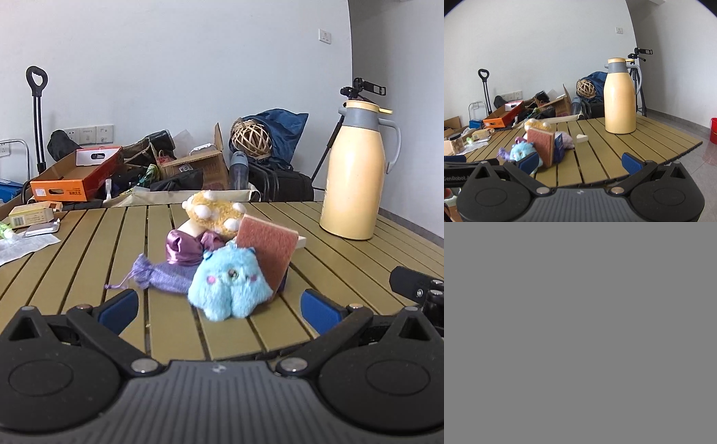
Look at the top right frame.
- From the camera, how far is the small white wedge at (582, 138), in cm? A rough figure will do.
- 47 cm
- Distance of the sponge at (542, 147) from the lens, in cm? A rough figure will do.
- 31 cm
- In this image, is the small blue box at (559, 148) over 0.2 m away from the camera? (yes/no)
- yes
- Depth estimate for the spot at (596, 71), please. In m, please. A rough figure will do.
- 1.27 m
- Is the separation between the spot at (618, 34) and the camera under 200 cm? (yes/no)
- yes
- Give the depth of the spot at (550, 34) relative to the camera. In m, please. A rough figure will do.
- 1.09 m
